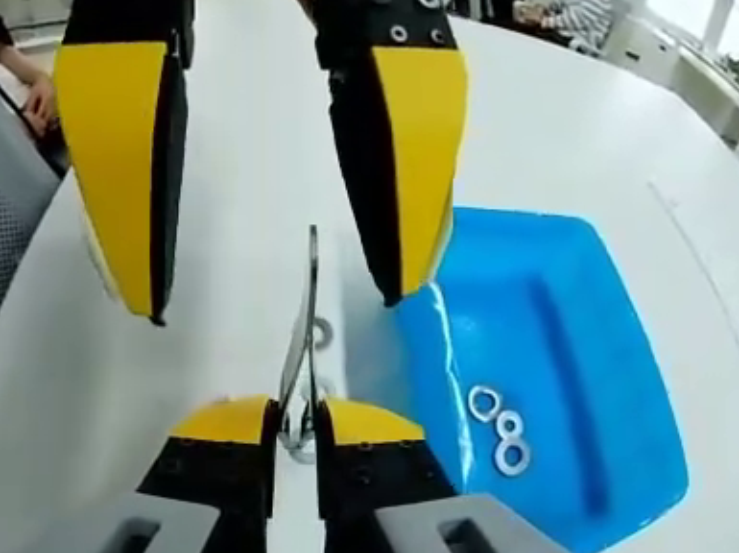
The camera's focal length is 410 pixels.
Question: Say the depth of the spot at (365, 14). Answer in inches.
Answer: 2.8 in

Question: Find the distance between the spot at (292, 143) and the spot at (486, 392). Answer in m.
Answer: 0.219 m

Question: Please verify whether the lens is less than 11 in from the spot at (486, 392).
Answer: yes

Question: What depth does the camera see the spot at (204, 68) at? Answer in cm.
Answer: 34.0 cm

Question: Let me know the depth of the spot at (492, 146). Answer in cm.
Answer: 34.6 cm

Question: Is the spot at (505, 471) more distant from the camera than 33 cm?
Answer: no

